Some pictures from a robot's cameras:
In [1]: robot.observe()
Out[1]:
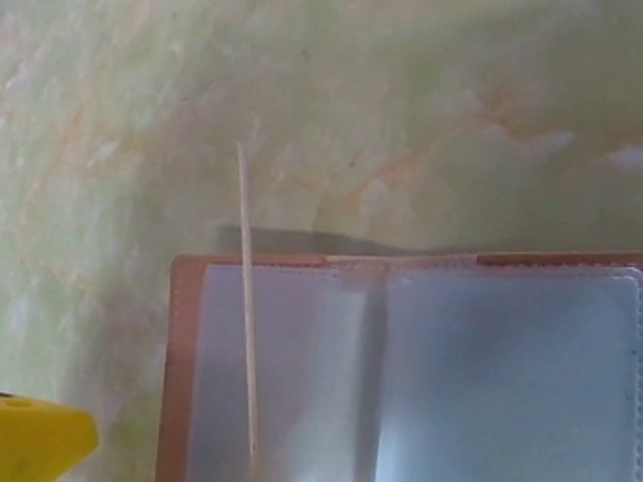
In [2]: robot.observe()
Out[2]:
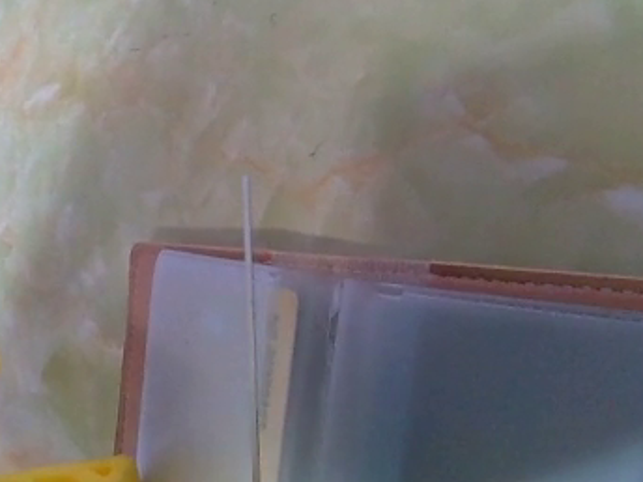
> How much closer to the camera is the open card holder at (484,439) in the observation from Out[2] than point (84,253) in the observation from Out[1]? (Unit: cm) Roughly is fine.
18 centimetres
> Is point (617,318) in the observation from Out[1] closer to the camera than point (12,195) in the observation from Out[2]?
yes
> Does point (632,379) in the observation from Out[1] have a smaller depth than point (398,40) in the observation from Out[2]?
yes
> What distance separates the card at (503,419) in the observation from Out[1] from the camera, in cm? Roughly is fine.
approximately 14 centimetres
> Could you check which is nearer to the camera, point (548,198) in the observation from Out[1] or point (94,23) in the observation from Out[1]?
point (548,198) in the observation from Out[1]
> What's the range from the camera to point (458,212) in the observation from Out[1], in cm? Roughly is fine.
approximately 17 centimetres
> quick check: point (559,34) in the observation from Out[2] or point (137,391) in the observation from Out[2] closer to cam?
point (559,34) in the observation from Out[2]
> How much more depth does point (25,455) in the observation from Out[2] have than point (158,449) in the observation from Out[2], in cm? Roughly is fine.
approximately 6 centimetres
